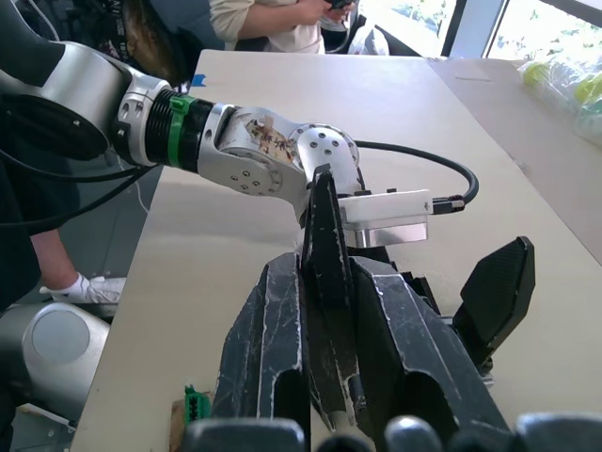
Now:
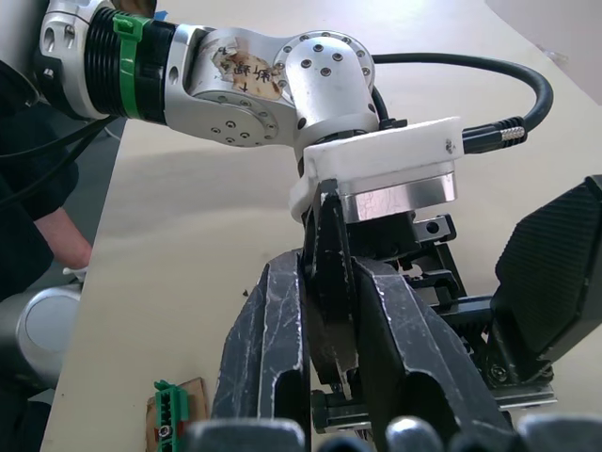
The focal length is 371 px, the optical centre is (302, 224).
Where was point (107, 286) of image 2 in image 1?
[140, 303]
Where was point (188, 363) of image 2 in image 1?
[208, 376]
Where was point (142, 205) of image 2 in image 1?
[174, 239]
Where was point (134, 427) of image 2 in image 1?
[159, 425]
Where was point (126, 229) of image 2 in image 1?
[159, 257]
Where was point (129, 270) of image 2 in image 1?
[160, 292]
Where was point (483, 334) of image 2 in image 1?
hidden
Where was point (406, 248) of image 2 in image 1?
hidden
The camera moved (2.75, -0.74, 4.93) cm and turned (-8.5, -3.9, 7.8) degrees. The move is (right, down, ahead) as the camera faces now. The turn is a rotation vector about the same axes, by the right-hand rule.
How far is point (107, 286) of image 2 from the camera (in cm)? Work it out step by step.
In image 1: (140, 303)
Lens distortion: small
Without the rotation = (140, 303) rotated by (8.5, 3.9, -7.8) degrees = (180, 264)
Shift in x = 180 - 107 = 73 px
Pixels from centre = 180 - 302 = -122 px
Depth = (focal length * move right - pixels from centre * move ahead) / shift = (371 * 2.75 - (-122) * 4.93) / 73 = (1020.25 - (-601.46)) / 73 = 1621.71 / 73 = 22.2 cm
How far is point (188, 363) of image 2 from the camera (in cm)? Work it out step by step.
In image 1: (208, 376)
Lens distortion: small
Without the rotation = (208, 376) rotated by (8.5, 3.9, -7.8) degrees = (255, 322)
Shift in x = 255 - 188 = 67 px
Pixels from centre = 255 - 302 = -47 px
Depth = (focal length * move right - pixels from centre * move ahead) / shift = (371 * 2.75 - (-47) * 4.93) / 67 = (1020.25 - (-231.71)) / 67 = 1251.96 / 67 = 18.7 cm
